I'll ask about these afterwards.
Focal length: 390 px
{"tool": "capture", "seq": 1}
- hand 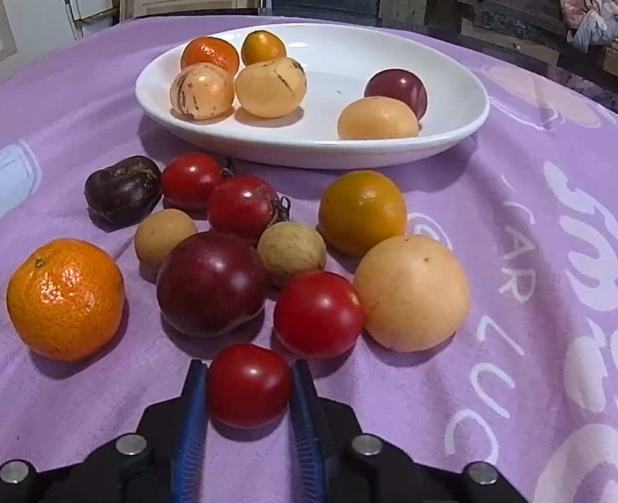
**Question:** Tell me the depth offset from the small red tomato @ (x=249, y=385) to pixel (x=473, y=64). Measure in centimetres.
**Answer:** 30.8 cm

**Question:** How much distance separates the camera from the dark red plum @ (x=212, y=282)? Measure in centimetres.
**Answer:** 12.2 cm

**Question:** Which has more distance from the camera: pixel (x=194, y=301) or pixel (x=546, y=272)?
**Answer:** pixel (x=546, y=272)

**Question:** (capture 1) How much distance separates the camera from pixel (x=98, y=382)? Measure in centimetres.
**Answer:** 12.3 cm

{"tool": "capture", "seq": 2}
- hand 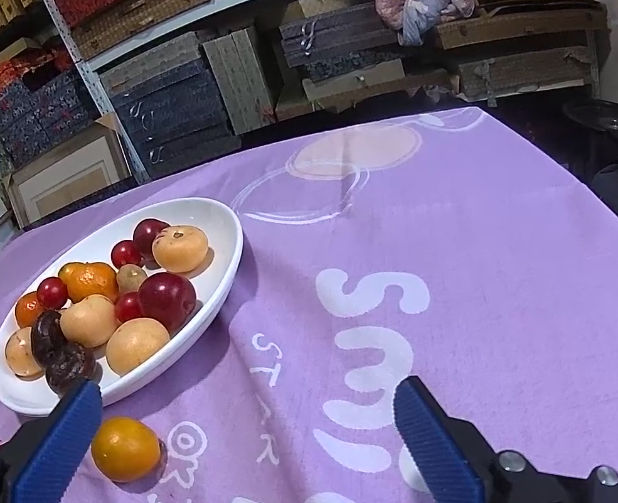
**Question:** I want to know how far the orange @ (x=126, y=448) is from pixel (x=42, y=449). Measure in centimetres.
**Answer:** 12.1 cm

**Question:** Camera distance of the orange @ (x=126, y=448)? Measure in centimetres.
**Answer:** 16.4 cm

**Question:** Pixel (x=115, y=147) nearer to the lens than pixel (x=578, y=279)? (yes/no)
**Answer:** no

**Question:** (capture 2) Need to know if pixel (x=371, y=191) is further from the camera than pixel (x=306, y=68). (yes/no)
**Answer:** no

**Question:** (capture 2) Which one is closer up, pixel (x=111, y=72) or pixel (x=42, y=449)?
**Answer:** pixel (x=42, y=449)

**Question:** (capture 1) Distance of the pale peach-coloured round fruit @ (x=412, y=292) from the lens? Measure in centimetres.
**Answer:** 12.9 cm

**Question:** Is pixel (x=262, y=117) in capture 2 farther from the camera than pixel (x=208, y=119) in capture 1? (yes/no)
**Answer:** yes

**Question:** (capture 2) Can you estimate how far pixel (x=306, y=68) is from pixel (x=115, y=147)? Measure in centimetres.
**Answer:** 74.2 cm

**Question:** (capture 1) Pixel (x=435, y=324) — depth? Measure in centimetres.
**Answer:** 12.9 cm

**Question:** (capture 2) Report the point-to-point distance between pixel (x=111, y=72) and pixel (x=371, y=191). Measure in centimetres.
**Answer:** 130.3 cm

